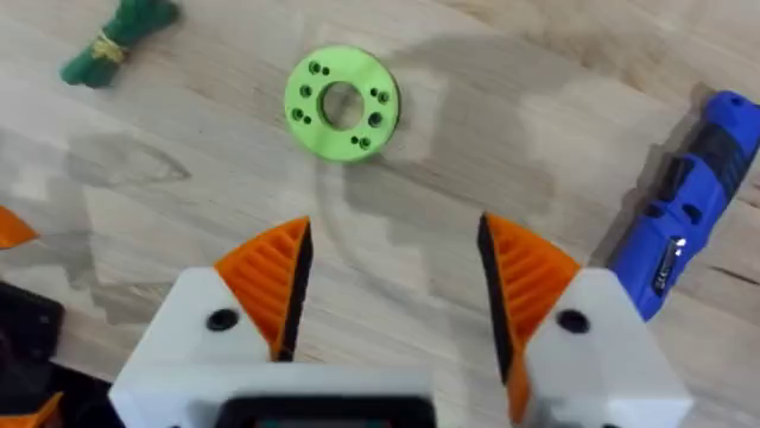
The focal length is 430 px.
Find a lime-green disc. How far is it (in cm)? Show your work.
Pixel: (336, 64)
Edges: (342, 46), (342, 161)
Size in pixels = 161 - 46 = 115 px
True size ≈ 8.6 cm
Distance from the camera = focal length * true size / size in pixels = 430 * 8.6 / 115 = 32.2 cm
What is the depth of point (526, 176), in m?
0.366
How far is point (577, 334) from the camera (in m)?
0.145
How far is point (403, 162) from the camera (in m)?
0.367
